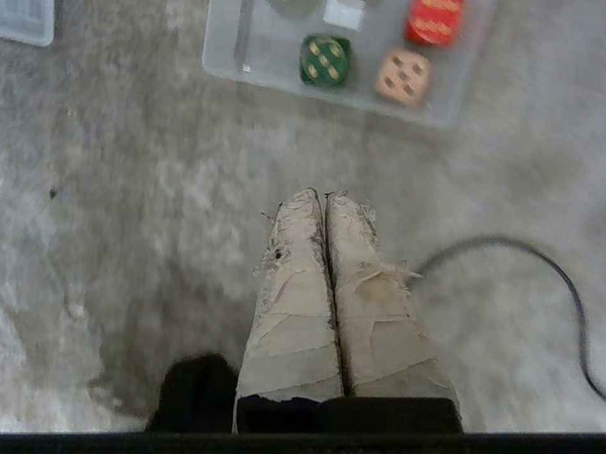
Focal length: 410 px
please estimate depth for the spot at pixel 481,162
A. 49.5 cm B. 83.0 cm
A
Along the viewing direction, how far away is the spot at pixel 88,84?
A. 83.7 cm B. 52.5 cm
B
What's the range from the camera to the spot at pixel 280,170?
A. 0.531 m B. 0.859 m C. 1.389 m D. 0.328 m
A
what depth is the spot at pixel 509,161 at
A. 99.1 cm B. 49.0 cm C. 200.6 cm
B
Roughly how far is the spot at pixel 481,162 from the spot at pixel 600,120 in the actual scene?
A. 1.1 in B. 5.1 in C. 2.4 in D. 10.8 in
B
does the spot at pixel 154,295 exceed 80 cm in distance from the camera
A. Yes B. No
B
